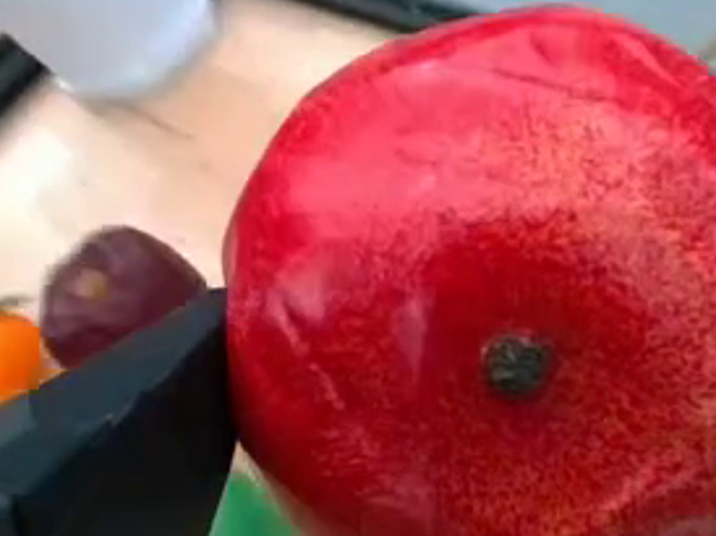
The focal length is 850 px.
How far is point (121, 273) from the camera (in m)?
0.353
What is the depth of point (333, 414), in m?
0.084
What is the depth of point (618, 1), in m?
1.673
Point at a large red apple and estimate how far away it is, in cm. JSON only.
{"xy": [531, 304], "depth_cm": 8.1}
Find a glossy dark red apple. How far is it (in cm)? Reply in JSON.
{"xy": [126, 278], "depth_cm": 35.2}
